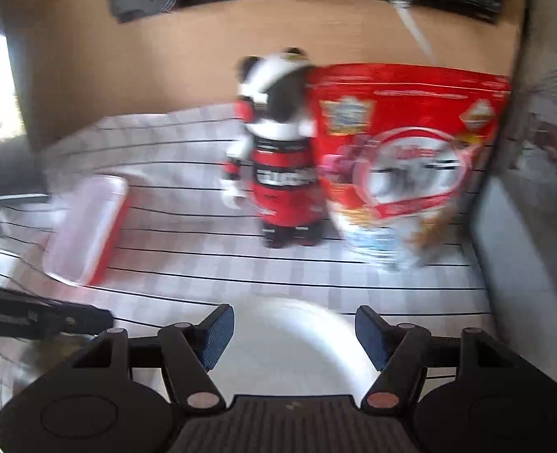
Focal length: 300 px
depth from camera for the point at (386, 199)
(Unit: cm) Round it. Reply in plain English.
The point at (386, 199) sits 30 centimetres from the camera.
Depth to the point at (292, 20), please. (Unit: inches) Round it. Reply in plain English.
The z-distance from the camera to the point at (292, 20) is 12 inches.
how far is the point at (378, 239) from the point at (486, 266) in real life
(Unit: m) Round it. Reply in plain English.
The Euclidean distance from the point at (486, 266) to the point at (378, 239) measures 0.15 metres.
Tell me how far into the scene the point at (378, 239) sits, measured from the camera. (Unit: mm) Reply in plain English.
The range from the camera to the point at (378, 239) is 327 millimetres.
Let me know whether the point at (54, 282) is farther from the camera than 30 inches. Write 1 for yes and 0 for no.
0
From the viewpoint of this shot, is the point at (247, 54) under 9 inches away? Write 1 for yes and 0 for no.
0
